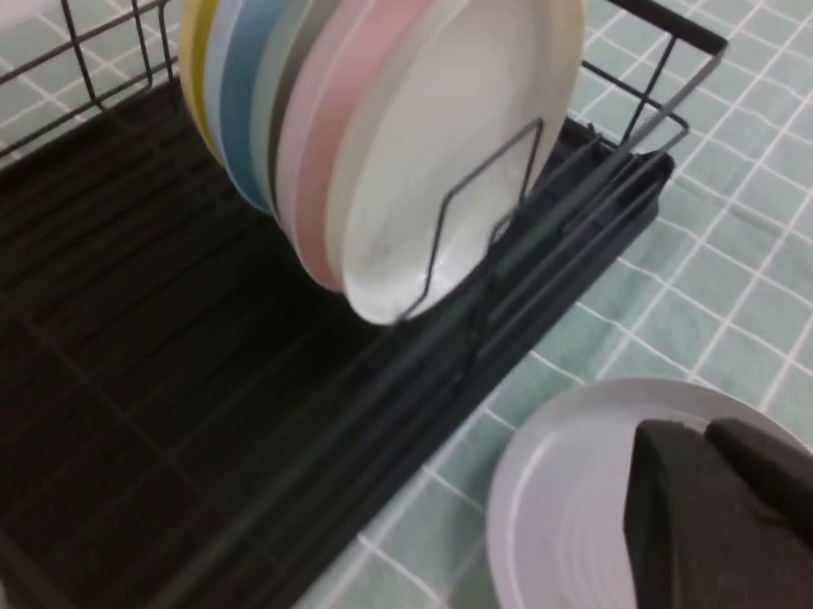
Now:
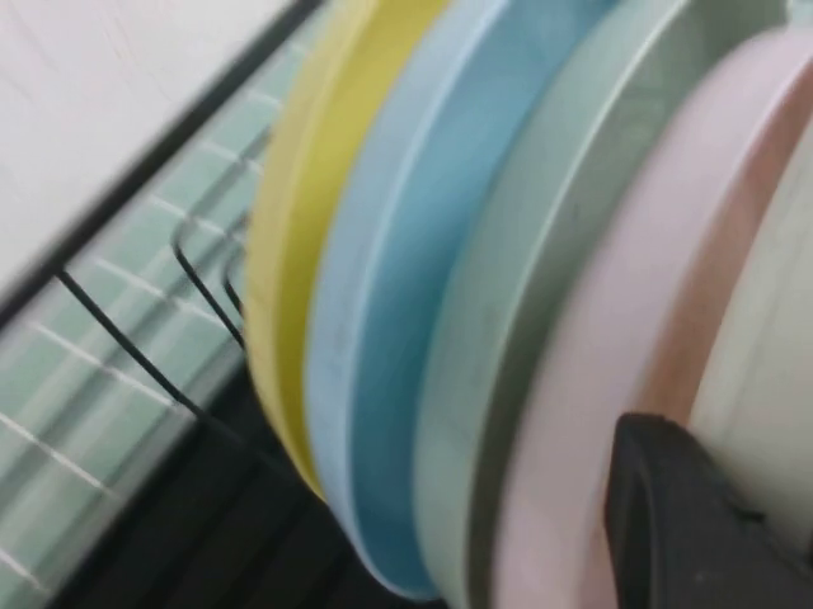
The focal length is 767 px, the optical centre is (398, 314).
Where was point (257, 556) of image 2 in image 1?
[123, 212]
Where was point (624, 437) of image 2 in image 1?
on the gripper
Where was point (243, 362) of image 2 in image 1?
[134, 95]
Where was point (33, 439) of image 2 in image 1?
out of view
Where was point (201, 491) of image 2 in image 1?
[85, 168]
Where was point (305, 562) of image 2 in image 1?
[159, 221]
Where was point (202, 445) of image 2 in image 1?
[91, 140]
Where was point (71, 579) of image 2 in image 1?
out of view
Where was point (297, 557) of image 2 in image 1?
[154, 218]
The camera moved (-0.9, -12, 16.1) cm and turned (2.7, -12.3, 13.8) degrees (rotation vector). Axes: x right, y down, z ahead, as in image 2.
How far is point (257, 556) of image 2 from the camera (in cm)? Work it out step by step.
In image 1: (123, 212)
Lens distortion: small
With the camera's turn undone = (123, 212) rotated by (-2.7, 12.3, -13.8) degrees = (286, 298)
Parallax in y = 298 − 556 = -258 px
Pixels from centre = 298 − 314 = -16 px
Depth = (focal length × move down − pixels from centre × move ahead) ÷ parallax = (767 × (-12) − (-16) × 16.1) ÷ (-258) = (-9204 − (-257.6)) ÷ (-258) = -8946.4 ÷ (-258) = 34.7 cm
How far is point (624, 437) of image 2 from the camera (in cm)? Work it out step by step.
In image 1: it moves with the camera, so can't triangulate
Depth by eye ≈ 11.0 cm
